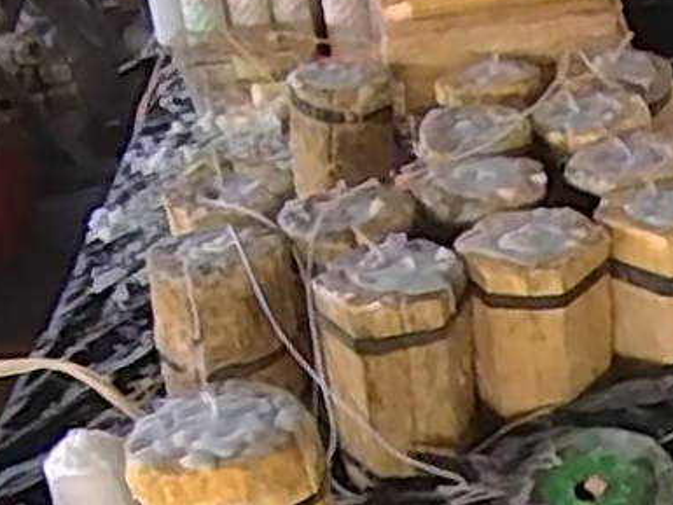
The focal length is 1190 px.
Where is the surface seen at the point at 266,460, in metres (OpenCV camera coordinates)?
(-0.032, 0.095, 0.541)

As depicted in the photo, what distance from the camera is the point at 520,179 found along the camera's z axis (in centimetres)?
80.0

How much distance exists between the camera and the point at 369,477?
73.6cm

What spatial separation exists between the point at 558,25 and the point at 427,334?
0.454 m

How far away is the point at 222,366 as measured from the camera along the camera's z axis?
0.740 m

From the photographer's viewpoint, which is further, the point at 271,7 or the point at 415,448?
the point at 271,7

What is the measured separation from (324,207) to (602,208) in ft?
0.594

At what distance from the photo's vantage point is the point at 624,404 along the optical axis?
0.721 m

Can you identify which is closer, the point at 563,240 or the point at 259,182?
the point at 563,240

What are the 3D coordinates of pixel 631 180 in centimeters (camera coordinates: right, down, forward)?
(19.4, -4.7, 78.0)

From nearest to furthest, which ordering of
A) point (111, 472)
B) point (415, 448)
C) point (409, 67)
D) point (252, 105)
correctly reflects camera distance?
point (111, 472) < point (415, 448) < point (409, 67) < point (252, 105)

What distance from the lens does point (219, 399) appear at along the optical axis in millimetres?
590

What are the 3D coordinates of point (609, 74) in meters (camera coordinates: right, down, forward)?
(0.216, -0.141, 0.946)

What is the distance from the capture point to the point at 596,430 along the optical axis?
70.1 centimetres

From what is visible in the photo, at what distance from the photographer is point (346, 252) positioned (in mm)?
741

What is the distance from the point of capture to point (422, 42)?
104.8 centimetres

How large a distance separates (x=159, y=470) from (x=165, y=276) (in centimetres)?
20.5

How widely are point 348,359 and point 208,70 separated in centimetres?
71.0

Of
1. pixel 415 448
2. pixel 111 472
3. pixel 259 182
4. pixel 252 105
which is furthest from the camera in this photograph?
pixel 252 105

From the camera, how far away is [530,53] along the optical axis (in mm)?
1047

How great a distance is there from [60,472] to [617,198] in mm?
385

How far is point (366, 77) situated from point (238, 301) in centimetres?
32.2

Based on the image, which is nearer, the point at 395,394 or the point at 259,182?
the point at 395,394
